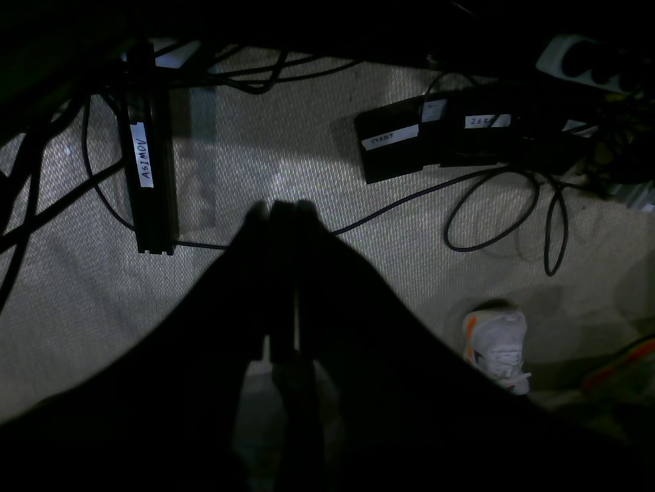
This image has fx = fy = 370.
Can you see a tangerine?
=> nope
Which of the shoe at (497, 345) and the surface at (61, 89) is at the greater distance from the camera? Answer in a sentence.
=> The shoe at (497, 345) is farther.
